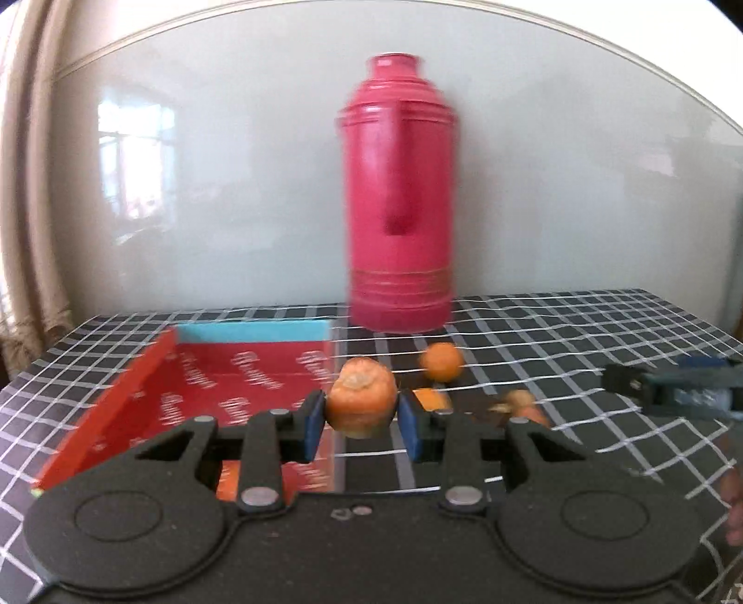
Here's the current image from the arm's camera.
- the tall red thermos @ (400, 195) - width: 13.6 cm.
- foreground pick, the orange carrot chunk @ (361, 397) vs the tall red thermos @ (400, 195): The orange carrot chunk.
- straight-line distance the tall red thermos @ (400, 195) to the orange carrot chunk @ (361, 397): 28.8 cm.
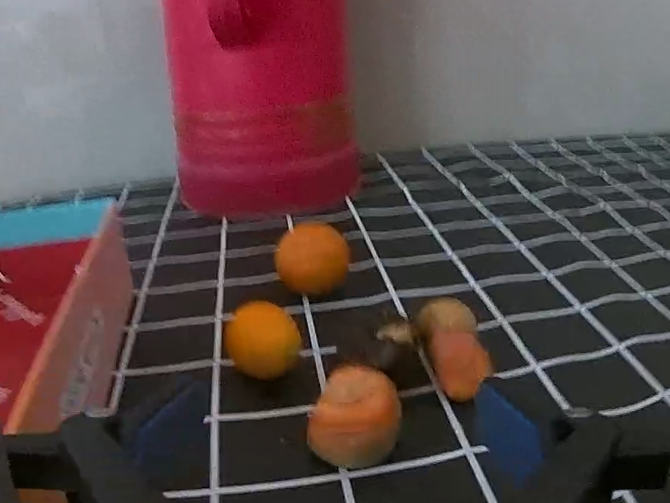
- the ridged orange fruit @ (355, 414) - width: 3.2 cm.
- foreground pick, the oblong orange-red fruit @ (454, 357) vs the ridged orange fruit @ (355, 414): The ridged orange fruit.
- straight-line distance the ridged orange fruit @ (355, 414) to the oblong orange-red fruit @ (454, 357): 5.4 cm.
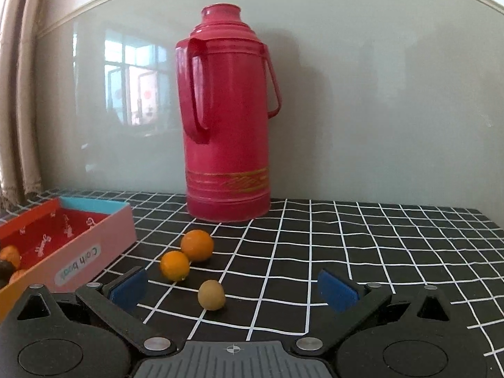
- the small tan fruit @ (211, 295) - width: 2.4 cm.
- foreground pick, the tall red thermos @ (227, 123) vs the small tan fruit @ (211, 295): The small tan fruit.
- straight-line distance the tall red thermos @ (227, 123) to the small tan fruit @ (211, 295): 24.5 cm.
